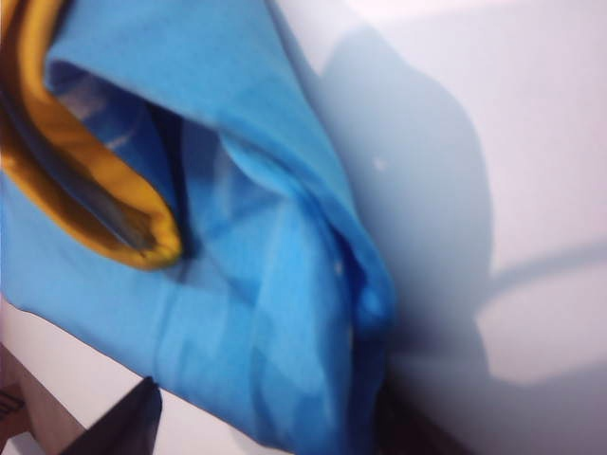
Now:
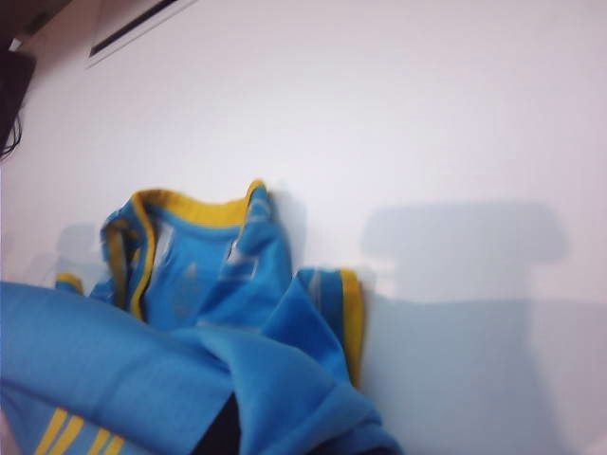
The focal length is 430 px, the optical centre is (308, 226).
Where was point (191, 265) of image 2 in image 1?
out of view
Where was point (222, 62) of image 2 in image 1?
out of view
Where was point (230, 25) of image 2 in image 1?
out of view
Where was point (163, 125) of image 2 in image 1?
out of view
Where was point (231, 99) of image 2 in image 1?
out of view
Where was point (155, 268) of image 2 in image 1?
out of view
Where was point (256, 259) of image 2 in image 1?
out of view
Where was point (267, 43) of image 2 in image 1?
out of view
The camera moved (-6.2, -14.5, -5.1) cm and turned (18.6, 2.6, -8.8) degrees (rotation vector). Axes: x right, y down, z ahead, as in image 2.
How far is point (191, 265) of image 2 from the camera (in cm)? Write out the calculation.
Same point in image 1: out of view, so can't triangulate
Depth ~ 30.6 cm
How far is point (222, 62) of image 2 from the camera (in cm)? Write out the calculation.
Same point in image 1: out of view, so can't triangulate
Depth ~ 35.1 cm
